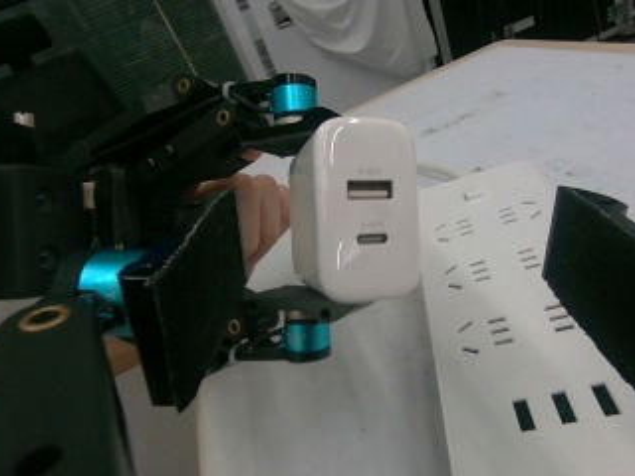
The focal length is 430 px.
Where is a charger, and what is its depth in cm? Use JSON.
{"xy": [358, 209], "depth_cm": 10.9}
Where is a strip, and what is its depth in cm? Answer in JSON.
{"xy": [505, 330], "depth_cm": 18.7}
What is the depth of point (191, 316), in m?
0.08
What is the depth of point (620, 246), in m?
0.08
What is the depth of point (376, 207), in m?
0.11
